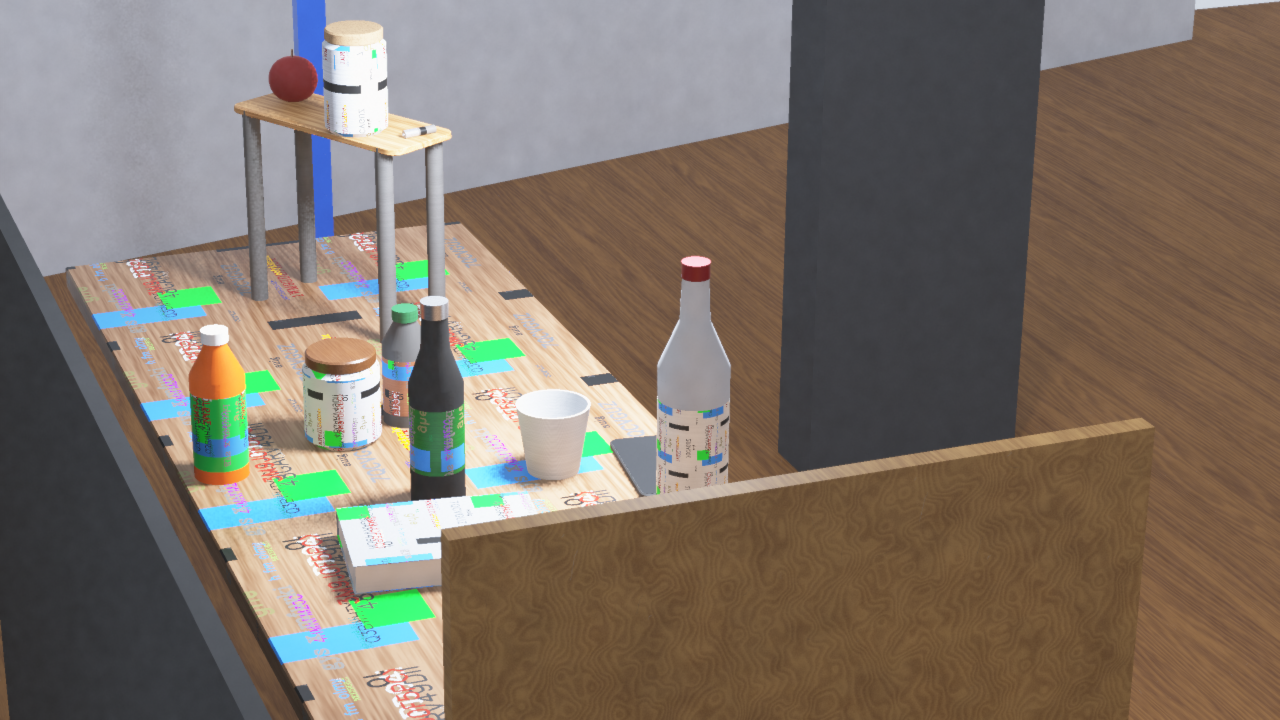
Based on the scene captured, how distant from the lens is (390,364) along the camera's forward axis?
299.2 cm

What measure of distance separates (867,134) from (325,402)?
2061 millimetres

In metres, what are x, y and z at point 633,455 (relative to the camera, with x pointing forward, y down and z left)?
(2.933, 0.108, 0.007)

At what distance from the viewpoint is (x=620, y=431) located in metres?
3.015

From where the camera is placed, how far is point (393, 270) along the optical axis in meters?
3.225

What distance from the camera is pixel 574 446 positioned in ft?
9.439

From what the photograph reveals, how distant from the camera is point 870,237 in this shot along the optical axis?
4.866 meters

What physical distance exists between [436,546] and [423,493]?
0.522ft

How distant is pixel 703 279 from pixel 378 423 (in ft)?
1.646

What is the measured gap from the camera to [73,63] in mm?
5905

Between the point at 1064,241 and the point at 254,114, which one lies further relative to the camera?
the point at 1064,241

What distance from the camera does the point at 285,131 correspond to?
6286mm

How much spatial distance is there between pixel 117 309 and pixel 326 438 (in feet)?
1.795

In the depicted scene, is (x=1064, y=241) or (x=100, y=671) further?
(x=1064, y=241)

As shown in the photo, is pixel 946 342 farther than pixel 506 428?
Yes

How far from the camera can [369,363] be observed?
293.6cm

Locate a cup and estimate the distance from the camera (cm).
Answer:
[553, 432], 285.6 cm

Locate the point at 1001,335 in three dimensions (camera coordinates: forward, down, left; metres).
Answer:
(5.056, -0.048, -0.703)
